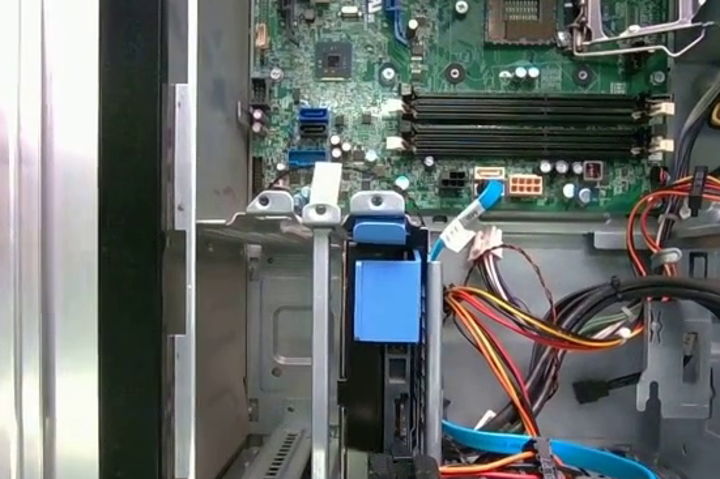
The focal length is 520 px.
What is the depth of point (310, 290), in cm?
32.4
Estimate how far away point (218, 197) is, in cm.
26.1
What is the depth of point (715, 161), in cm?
31.3
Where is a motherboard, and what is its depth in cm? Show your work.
Position in the image: (427, 75)
Edge pixels: (251, 83), (667, 86)
Span in pixels = √((667 − 251)² + (86 − 83)²) = 416 px
True span ≈ 24.4 cm
Distance from the camera = focal length × true span ÷ span in pixels = 520 × 24.4 ÷ 416 = 30.5 cm
